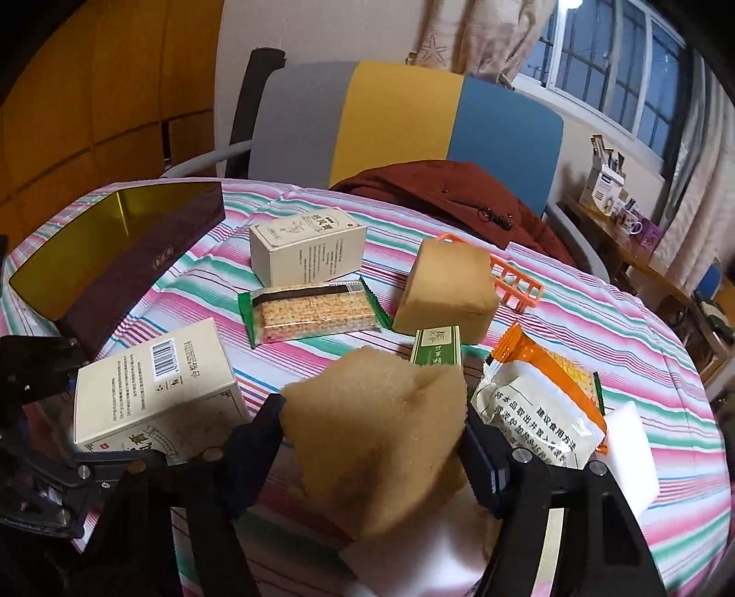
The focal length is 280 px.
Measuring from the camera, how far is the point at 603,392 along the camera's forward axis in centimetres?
20.6

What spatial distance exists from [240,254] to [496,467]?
29.4cm

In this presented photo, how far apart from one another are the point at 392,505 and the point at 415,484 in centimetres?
1.1

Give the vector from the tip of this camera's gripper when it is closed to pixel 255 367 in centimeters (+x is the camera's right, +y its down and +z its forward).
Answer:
(-7.8, -0.4, 5.6)

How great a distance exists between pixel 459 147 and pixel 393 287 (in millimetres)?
756

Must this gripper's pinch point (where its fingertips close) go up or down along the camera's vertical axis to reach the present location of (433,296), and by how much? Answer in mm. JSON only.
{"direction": "up", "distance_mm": 55}

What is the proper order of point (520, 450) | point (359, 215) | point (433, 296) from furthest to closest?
1. point (359, 215)
2. point (433, 296)
3. point (520, 450)

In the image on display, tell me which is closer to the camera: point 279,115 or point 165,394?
point 165,394

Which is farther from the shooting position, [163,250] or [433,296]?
[163,250]

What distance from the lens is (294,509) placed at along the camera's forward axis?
0.122 meters

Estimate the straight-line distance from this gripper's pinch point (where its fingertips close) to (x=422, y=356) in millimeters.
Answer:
62

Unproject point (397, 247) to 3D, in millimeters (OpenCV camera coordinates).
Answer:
(37, -89, 331)

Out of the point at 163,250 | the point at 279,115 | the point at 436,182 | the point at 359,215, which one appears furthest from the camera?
the point at 279,115

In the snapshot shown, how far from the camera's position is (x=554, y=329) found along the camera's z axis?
265 mm

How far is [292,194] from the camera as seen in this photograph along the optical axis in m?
0.418

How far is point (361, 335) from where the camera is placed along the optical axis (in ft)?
0.735

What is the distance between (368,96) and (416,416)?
3.344 feet

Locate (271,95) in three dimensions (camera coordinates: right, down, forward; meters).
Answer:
(-0.368, -0.881, 0.793)

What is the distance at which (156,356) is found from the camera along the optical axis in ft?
0.382

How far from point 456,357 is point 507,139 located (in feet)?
2.939

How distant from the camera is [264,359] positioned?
0.191m

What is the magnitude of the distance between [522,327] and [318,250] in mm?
216

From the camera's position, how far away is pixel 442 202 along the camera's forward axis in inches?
15.51

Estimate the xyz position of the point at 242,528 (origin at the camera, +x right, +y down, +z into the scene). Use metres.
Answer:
(-0.065, 0.108, 0.108)

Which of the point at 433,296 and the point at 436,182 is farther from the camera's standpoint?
the point at 436,182

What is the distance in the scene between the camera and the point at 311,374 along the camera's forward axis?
18.9 cm

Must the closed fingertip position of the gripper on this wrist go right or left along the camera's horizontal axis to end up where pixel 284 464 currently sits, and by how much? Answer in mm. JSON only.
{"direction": "left", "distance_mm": 47}
